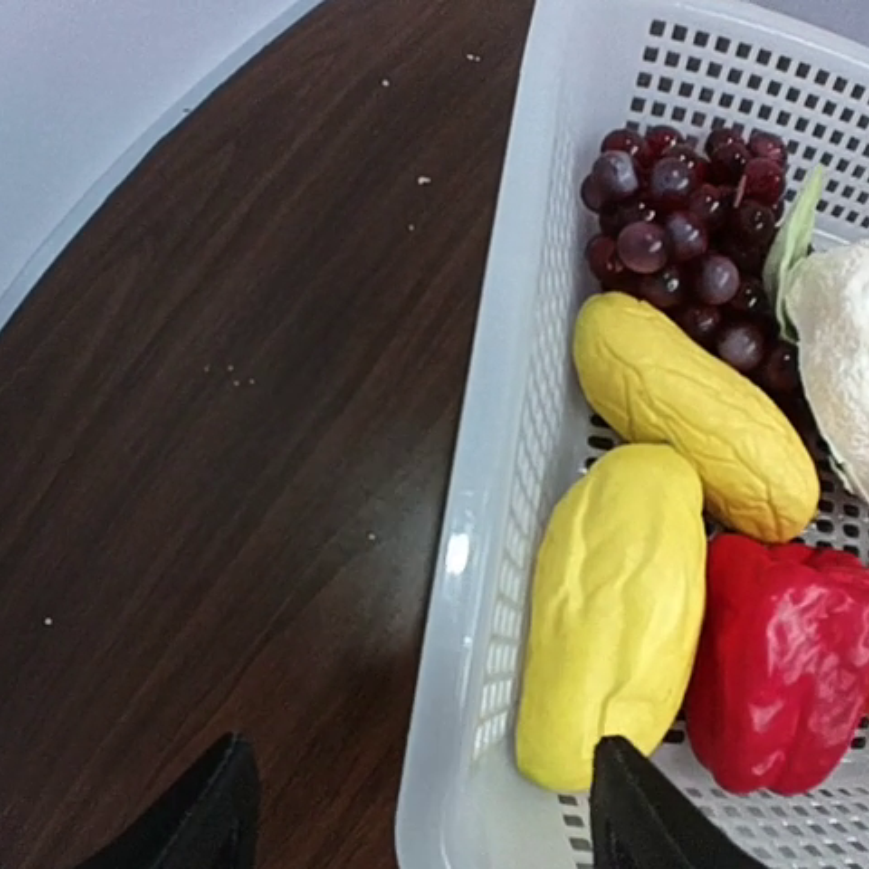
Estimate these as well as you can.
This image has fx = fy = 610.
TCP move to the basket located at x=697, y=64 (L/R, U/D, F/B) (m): right 0.12, then up 0.16, then forward 0.20
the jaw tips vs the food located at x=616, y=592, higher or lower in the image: lower
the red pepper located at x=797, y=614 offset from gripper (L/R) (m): right 0.12
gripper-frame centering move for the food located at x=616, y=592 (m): right 0.06, then down 0.02
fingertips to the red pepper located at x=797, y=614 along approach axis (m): 0.06
